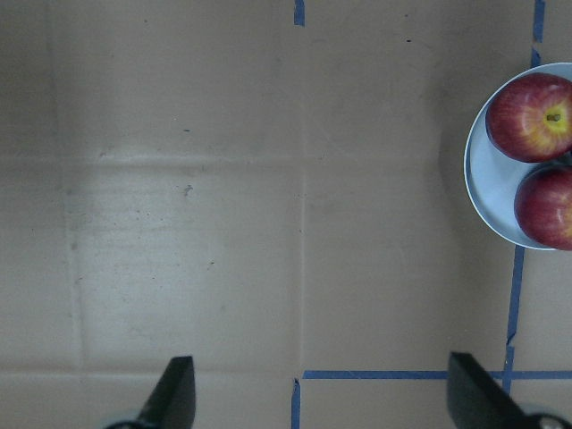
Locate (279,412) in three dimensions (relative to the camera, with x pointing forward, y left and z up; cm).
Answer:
(46.7, 1.4, -22.7)

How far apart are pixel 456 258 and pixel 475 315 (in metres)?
0.067

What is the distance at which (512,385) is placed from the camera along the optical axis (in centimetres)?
46.0

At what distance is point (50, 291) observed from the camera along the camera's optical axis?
447mm

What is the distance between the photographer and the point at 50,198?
0.431m

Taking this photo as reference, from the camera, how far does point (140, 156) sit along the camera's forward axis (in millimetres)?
424

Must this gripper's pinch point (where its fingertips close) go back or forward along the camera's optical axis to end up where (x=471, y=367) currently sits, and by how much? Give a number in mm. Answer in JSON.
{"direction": "back", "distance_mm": 27}

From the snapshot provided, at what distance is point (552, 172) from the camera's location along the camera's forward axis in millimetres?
383

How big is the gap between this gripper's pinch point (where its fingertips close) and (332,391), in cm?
33.6

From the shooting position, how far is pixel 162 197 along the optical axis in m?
0.431

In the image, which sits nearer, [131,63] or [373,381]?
[131,63]

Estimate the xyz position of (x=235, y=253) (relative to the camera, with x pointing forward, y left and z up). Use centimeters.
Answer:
(43.9, 5.9, -4.4)

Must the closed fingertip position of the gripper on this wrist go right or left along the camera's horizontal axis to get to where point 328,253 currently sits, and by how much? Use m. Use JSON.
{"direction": "right", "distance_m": 0.028}

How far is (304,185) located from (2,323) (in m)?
0.367

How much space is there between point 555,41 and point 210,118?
13.77 inches

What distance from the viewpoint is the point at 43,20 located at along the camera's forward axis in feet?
1.327

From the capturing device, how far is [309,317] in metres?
0.449

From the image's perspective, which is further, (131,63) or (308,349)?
(308,349)

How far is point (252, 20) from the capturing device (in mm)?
404

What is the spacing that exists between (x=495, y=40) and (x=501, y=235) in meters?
0.192

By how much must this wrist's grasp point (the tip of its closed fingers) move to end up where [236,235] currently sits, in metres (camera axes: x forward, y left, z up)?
(0.277, 0.069, 0.035)

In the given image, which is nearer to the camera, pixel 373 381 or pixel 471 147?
pixel 471 147

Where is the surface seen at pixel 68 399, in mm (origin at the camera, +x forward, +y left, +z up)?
(467, 254, -213)

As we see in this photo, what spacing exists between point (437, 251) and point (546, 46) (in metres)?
0.229

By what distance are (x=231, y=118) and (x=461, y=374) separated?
0.341m
